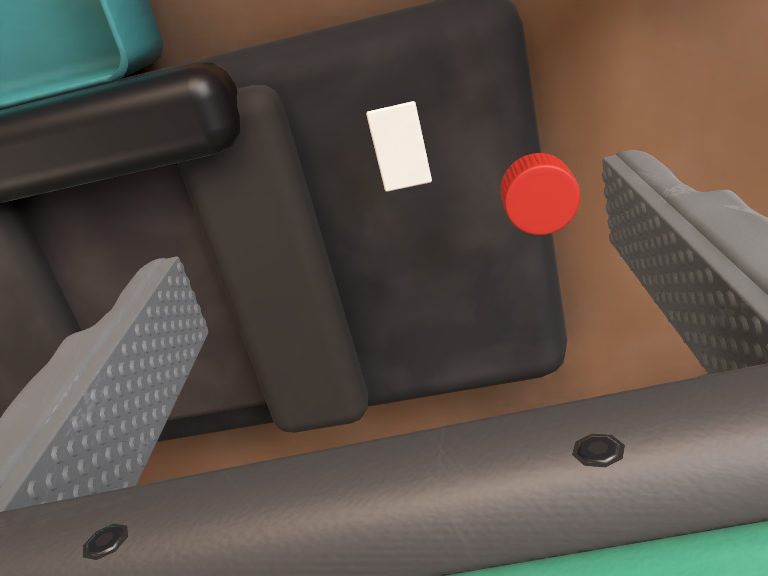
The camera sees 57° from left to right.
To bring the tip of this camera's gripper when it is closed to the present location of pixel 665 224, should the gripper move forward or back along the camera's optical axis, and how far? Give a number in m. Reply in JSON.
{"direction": "back", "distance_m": 0.052}

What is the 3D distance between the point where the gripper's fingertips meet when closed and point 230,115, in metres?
0.125

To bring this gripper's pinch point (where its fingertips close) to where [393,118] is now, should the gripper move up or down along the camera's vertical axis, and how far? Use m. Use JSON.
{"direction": "up", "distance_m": 0.057}

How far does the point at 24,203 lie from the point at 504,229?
21.7 cm

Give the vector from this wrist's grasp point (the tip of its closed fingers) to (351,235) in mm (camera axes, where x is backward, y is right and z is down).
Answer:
(-147, -18, -15)

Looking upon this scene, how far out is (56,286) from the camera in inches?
13.07

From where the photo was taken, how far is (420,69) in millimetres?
297

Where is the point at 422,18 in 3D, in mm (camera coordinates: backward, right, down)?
(-294, 16, -112)

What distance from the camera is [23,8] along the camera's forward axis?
0.323 m

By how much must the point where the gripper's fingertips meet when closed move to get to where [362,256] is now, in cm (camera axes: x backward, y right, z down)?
(-15.1, -1.3, -0.5)

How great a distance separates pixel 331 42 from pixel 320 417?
0.175 metres

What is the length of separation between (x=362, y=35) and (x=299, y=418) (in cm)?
18.2

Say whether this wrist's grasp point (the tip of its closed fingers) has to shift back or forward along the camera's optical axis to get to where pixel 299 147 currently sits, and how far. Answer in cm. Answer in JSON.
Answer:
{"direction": "forward", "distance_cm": 12.9}

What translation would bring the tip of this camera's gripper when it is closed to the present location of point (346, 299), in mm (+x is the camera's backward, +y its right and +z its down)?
(-162, -21, 16)

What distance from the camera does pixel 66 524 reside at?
0.252 feet

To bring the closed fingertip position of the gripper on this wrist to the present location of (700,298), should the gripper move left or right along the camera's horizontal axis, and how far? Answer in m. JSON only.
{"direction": "right", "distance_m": 0.052}

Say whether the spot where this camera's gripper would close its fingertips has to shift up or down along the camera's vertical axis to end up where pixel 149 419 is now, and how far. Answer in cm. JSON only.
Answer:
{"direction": "down", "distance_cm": 3.8}

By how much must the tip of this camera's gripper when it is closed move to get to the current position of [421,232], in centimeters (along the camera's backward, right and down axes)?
(-14.4, 1.5, -1.6)

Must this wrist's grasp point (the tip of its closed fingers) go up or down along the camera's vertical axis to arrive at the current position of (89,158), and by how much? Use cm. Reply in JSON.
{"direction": "up", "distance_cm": 4.1}

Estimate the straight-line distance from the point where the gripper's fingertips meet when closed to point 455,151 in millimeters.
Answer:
139
